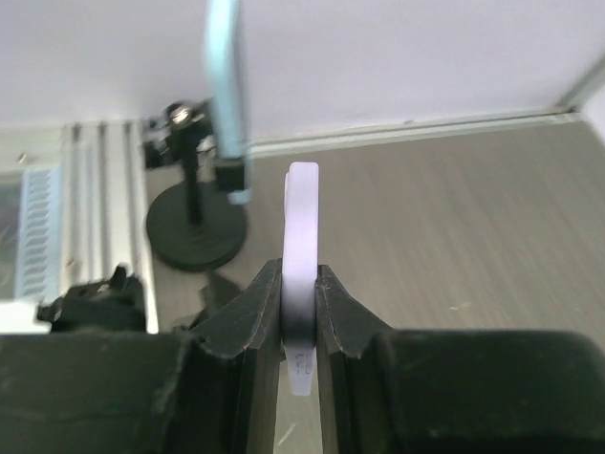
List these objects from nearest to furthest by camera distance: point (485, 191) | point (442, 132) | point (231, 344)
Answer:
point (231, 344) → point (485, 191) → point (442, 132)

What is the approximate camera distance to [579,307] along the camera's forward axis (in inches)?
17.53

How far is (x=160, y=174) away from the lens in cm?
45.1

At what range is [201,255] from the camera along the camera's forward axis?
39.2cm

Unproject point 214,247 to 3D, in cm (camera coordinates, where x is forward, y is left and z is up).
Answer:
(39.8, 9.3, -2.1)

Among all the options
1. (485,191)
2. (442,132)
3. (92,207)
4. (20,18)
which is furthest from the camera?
(442,132)

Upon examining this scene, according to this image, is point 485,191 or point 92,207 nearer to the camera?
point 92,207

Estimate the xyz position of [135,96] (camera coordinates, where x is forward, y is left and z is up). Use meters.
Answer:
(0.448, 0.201, 0.158)

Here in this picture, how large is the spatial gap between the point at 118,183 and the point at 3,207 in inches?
4.61

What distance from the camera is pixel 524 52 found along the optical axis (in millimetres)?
545

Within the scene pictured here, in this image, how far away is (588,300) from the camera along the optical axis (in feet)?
1.481

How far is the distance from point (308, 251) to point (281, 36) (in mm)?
375

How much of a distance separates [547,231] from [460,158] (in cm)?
15.1

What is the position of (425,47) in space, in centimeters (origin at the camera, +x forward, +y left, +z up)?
(49.1, -16.3, 23.8)

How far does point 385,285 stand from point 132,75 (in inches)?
14.71

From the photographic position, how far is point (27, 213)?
1.313 ft

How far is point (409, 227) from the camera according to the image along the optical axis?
1.526 ft

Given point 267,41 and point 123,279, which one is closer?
point 123,279

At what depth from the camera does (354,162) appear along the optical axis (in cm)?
50.1

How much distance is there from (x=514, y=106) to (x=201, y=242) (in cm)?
59.8

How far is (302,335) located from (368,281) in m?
0.312

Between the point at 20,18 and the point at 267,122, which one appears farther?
the point at 267,122

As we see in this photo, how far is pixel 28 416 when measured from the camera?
0.097 ft
